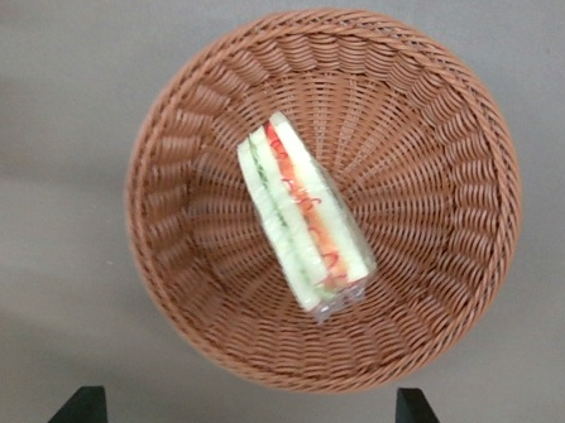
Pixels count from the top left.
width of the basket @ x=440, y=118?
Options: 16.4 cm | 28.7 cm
28.7 cm

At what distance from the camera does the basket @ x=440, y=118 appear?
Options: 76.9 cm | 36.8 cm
36.8 cm

